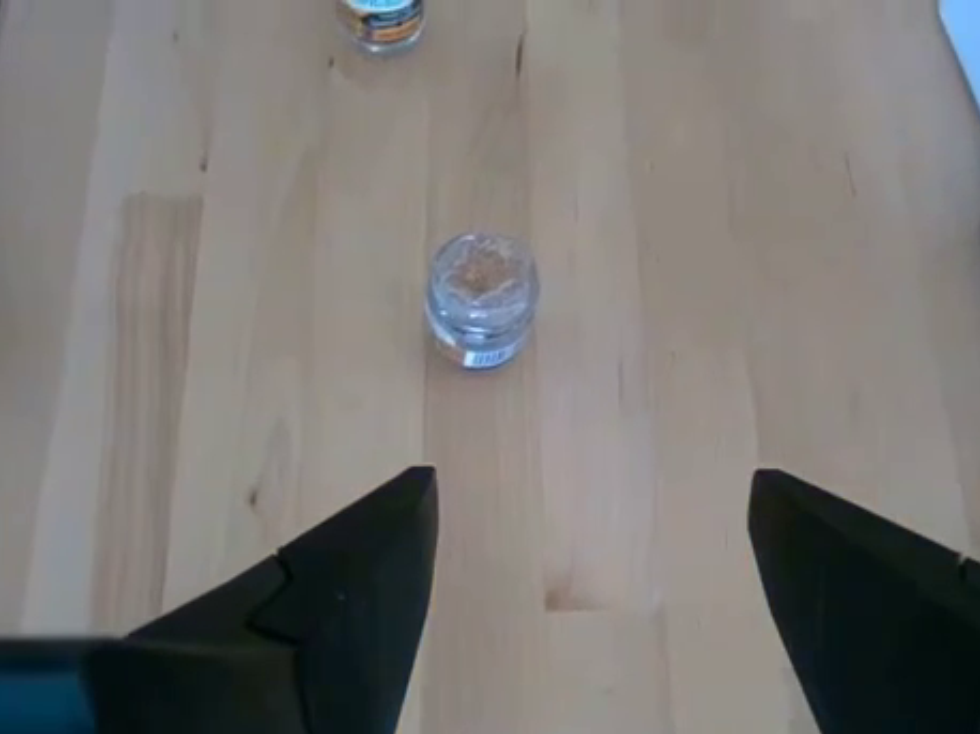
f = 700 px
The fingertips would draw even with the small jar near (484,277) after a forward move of 143 mm.
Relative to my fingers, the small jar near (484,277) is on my left.
